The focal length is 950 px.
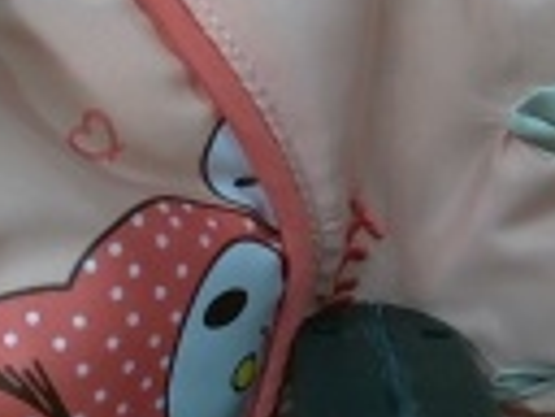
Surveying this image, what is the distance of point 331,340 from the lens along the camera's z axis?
3.70 inches

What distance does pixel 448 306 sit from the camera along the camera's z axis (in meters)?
0.099

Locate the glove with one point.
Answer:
(487, 119)

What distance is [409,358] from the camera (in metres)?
0.089

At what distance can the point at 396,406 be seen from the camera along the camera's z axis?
0.081 meters

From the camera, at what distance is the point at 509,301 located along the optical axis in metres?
0.096

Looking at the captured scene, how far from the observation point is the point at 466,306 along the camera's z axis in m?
0.098

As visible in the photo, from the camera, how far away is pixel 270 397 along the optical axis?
9.9 centimetres

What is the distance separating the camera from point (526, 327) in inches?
3.77
